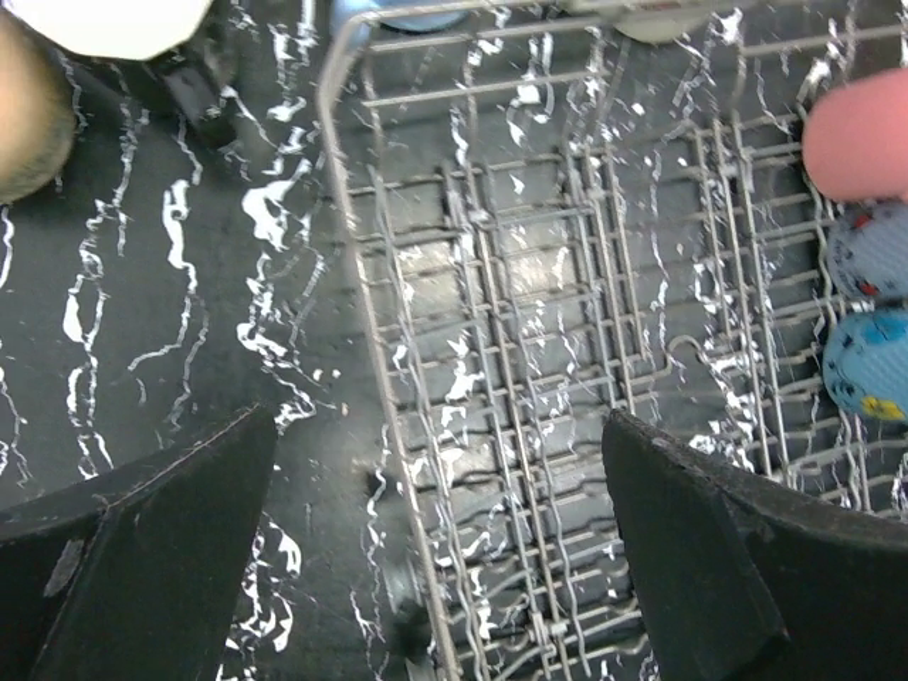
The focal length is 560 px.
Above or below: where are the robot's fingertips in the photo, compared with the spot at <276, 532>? The robot's fingertips appear above the spot at <276, 532> in the photo.
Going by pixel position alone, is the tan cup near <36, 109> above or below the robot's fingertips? In the 2D image, the tan cup near <36, 109> is above the robot's fingertips.
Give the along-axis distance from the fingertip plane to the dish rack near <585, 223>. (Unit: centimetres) About 22.6 cm, forward only.
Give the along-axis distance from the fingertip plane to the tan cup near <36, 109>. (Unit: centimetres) About 16.5 cm, forward only.
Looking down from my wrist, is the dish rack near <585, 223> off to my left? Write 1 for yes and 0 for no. 0
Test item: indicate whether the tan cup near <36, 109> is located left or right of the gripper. That's left.
